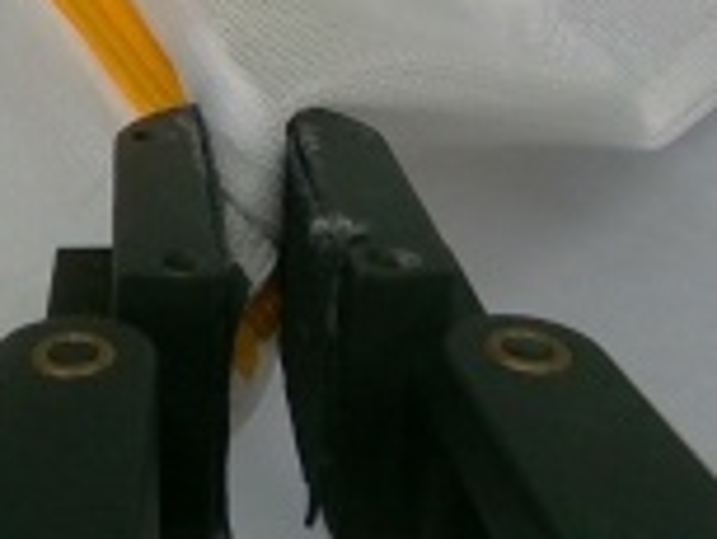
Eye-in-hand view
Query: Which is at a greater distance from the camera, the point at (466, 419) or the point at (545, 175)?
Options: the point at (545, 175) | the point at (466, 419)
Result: the point at (545, 175)
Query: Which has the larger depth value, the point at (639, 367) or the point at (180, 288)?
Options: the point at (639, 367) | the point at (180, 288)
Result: the point at (639, 367)
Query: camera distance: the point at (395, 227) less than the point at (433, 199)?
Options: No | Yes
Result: Yes
